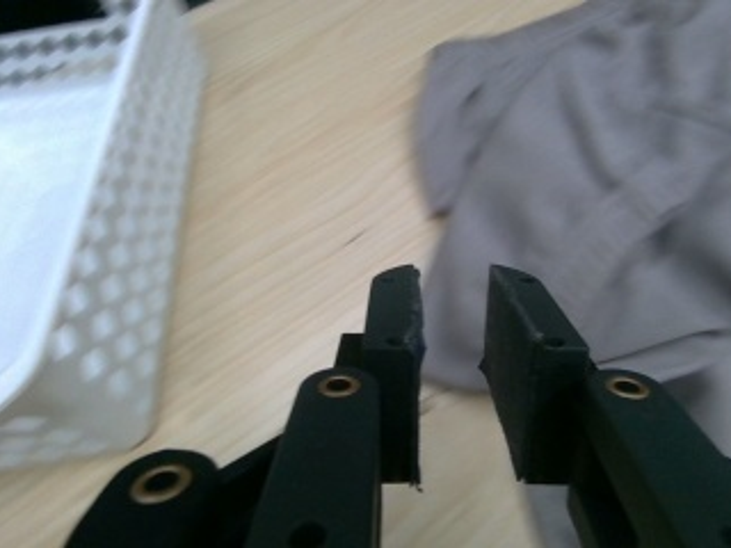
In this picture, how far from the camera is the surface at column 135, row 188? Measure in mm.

202

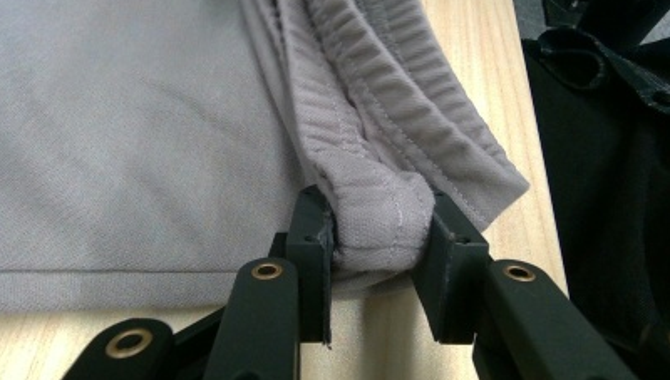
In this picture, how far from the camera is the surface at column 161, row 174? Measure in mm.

117

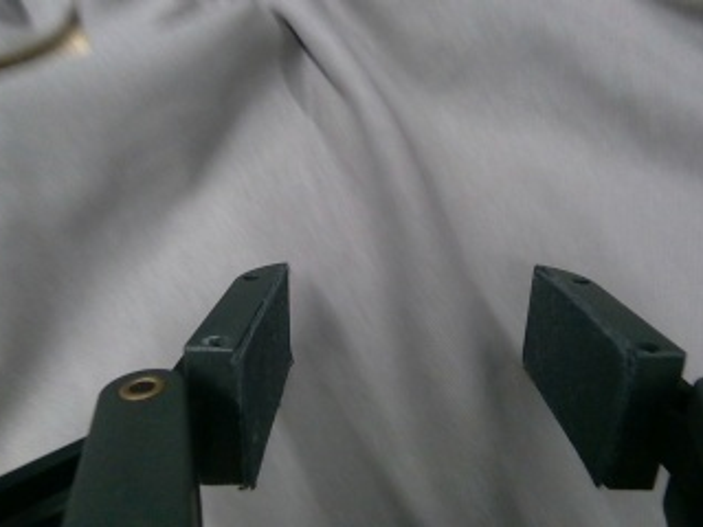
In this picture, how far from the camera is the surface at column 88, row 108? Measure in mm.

137

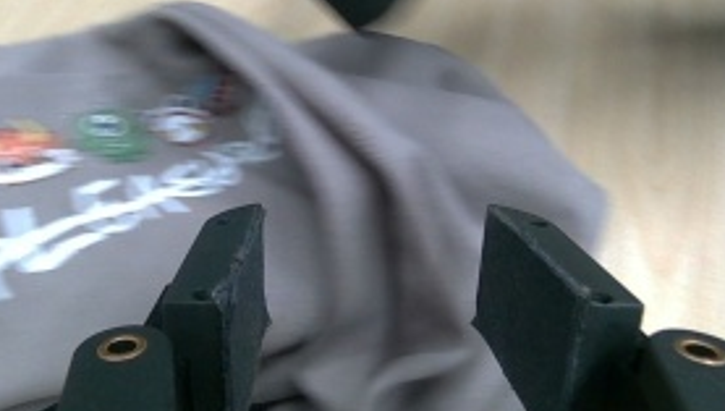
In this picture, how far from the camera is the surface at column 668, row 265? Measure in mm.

197

